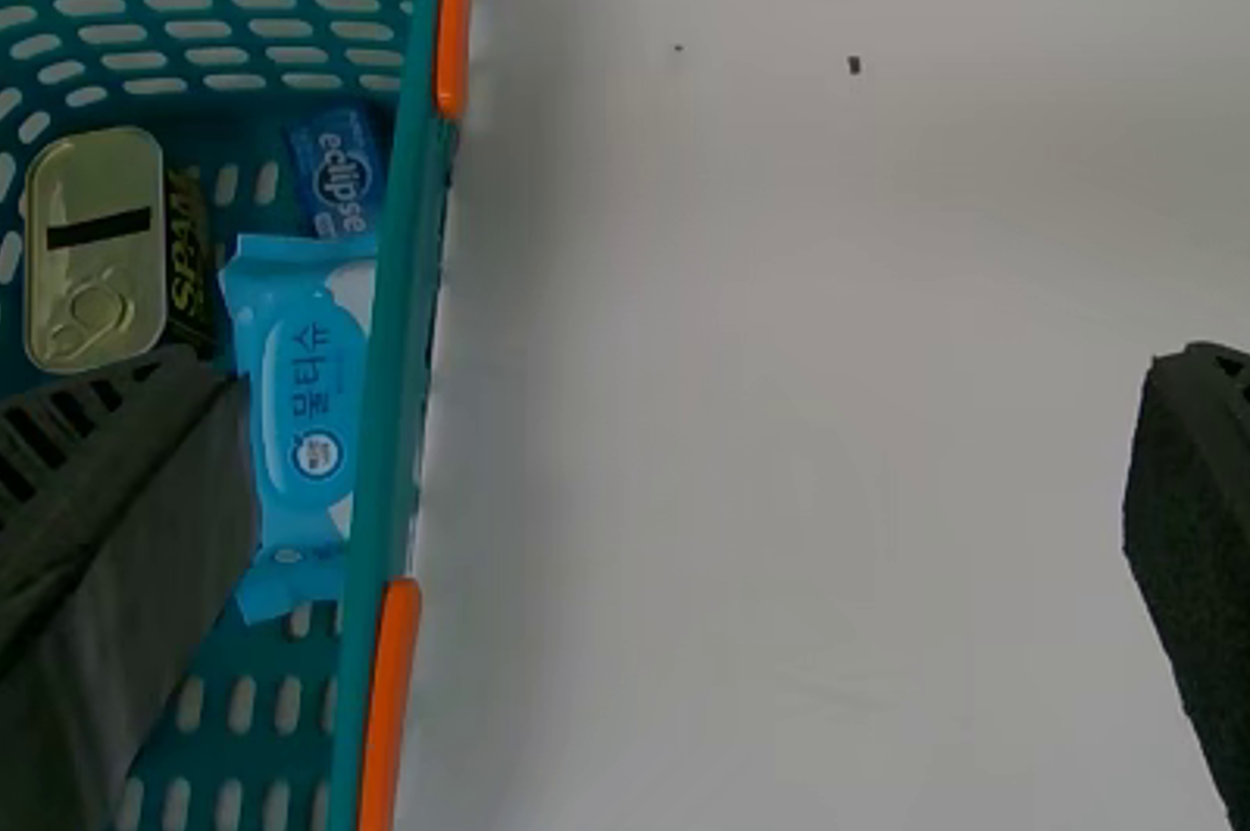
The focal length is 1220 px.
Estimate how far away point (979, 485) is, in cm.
35.3
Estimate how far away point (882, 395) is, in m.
0.362
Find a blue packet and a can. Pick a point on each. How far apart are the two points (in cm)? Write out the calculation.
Blue packet: at (298, 295), depth ~ 46.3 cm
Can: at (120, 245), depth ~ 47.4 cm
Gap across the image ~ 7.7 cm
Depth gap = 47.4 - 46.3 = 1.1 cm
Straight-line distance = sqrt(gap across the image**2 + depth gap**2) = sqrt(7.7**2 + 1.1**2) = 7.8 cm
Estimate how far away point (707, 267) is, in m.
0.375
